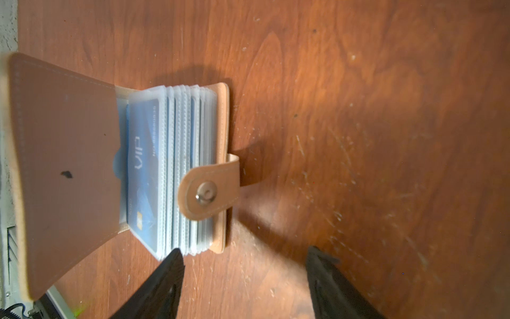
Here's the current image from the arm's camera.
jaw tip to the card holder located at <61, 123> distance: 11.3 cm
